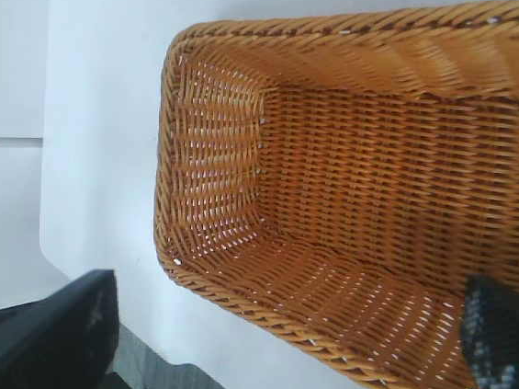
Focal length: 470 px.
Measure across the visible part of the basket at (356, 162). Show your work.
Real size ≈ 18.9 cm
Edge pixels: (368, 14), (368, 386)
Apparent size = 386 - 14 = 372 px
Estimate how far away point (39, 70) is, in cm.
68.8
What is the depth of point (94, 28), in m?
0.579
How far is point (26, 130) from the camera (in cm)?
70.7
